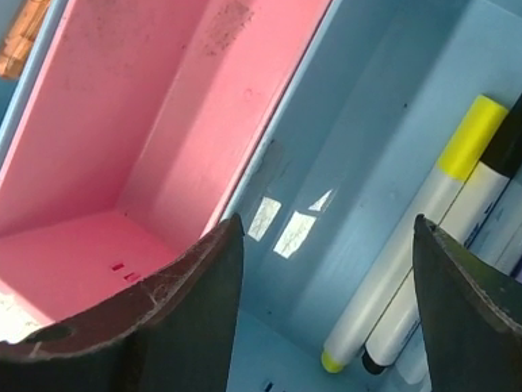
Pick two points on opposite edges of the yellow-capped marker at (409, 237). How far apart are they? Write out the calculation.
True size ≈ 12.1 cm
Edges: (327, 370), (494, 102)
Apparent size = sqrt((494 - 327)^2 + (370 - 102)^2) = 316 px
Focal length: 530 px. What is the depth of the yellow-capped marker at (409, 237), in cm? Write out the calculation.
Depth = focal length * true size / apparent size = 530 * 12.1 / 316 = 20.3 cm
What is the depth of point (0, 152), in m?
0.167
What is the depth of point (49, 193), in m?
0.194
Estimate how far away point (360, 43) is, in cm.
17.6
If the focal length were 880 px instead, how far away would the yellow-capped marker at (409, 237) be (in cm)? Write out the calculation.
Depth = focal length * true size / apparent size = 880 * 12.1 / 316 = 33.7 cm
